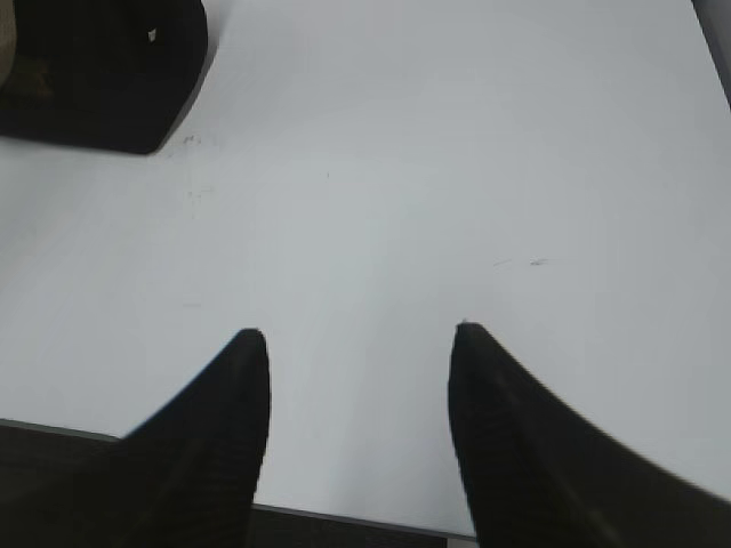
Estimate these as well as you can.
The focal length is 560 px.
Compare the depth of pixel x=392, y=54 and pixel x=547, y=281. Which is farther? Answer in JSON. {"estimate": "pixel x=392, y=54"}
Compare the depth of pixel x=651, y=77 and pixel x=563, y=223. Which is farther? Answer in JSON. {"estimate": "pixel x=651, y=77"}
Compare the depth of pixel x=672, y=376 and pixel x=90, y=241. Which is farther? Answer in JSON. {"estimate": "pixel x=90, y=241"}
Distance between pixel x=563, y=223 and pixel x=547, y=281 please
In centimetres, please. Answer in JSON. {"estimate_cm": 5.1}
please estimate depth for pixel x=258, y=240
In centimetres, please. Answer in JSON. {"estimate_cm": 39.6}
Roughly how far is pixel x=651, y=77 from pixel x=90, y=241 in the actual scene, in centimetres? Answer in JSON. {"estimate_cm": 46.5}
